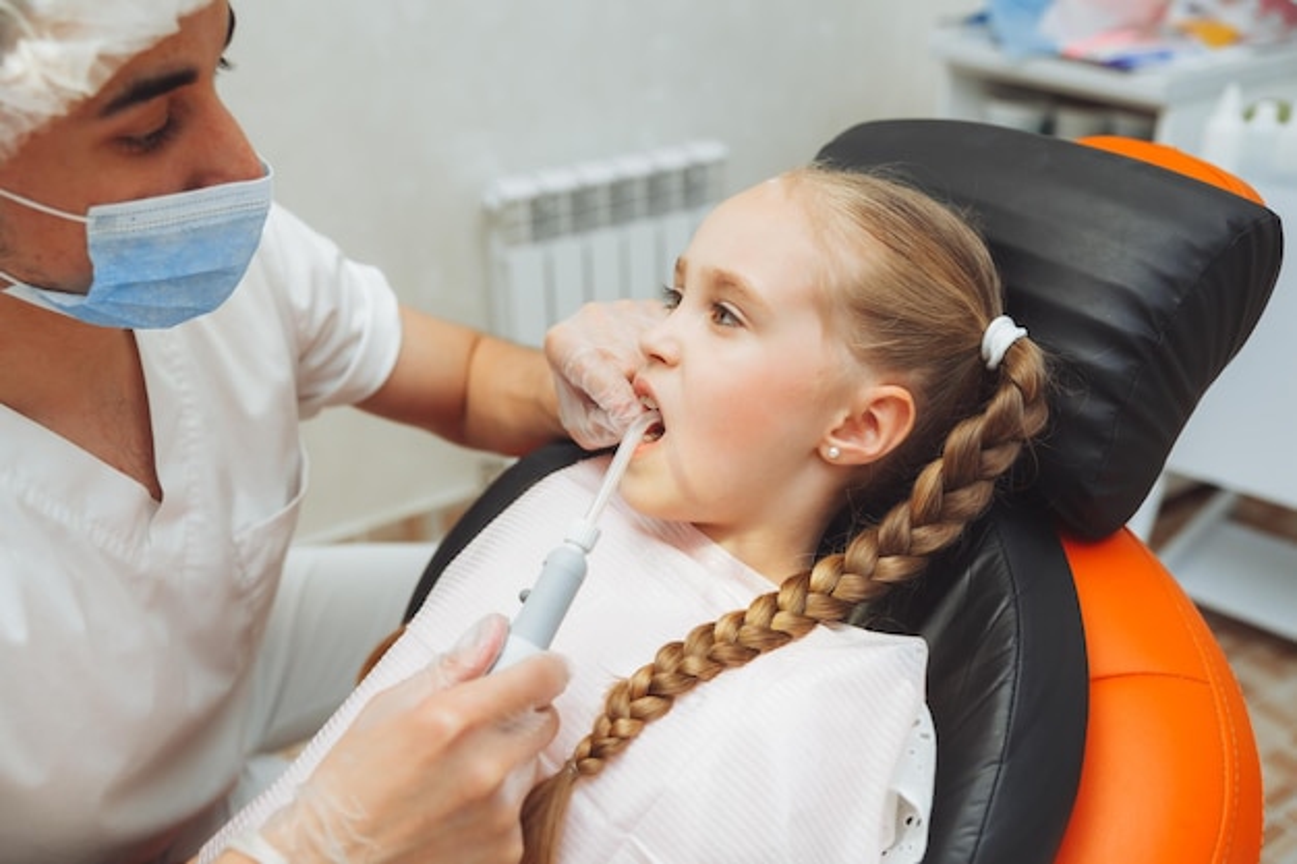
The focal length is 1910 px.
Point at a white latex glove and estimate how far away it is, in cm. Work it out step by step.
Pixel: (599, 367)
Edges: (583, 446), (614, 301)
Apparent span = √((614 − 583)² + (446 − 301)²) = 148 px
Actual span ≈ 10.3 cm
Distance = focal length × actual span / apparent span = 1910 × 10.3 / 148 = 132.9 cm
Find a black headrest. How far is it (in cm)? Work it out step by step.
Pixel: (1097, 286)
Edges: (960, 121), (1188, 415)
Apparent span = √((1188 − 960)² + (415 − 121)²) = 372 px
Actual span ≈ 23.6 cm
Distance = focal length × actual span / apparent span = 1910 × 23.6 / 372 = 121.2 cm
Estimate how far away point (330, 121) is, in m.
1.93
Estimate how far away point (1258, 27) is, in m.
1.90
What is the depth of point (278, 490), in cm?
136.2
